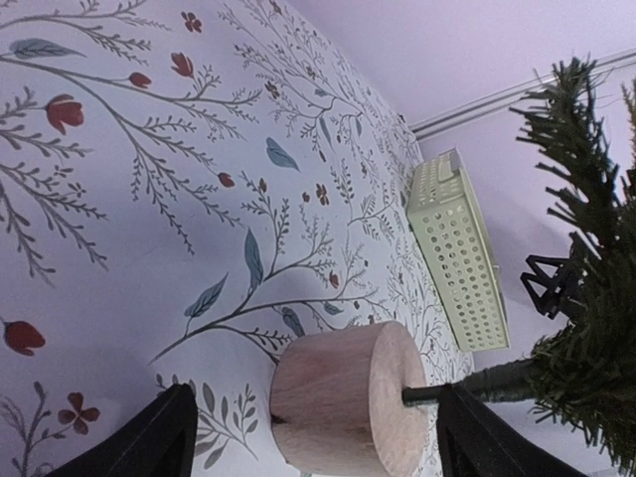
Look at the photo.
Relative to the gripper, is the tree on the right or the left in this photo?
right

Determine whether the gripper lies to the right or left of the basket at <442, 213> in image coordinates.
left

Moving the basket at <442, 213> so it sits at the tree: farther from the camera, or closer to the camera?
closer

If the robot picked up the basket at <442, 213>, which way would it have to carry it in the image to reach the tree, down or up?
down

